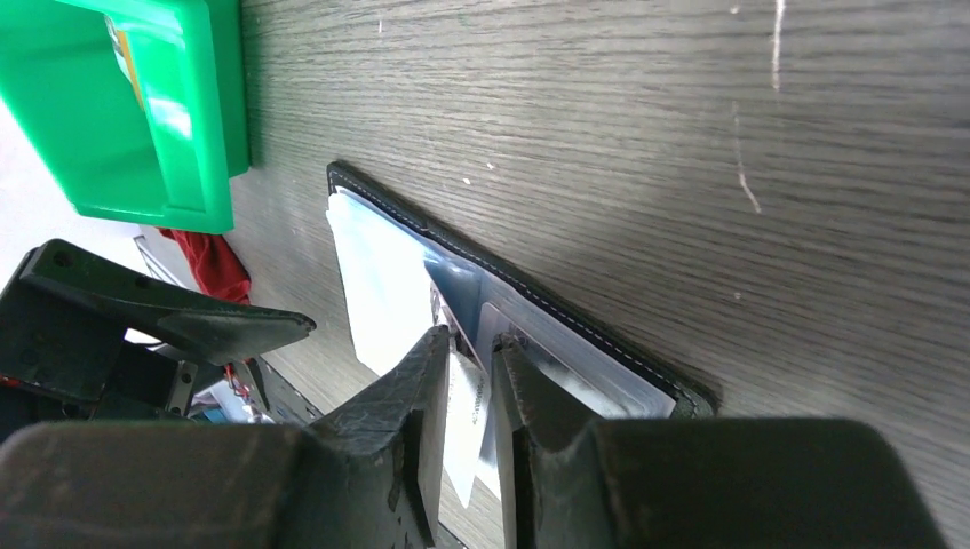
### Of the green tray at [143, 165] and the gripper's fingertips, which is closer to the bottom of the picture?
The gripper's fingertips

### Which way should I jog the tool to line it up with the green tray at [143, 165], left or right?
Left

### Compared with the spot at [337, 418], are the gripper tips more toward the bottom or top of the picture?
Top

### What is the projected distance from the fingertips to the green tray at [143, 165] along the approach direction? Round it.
Approximately 12 cm

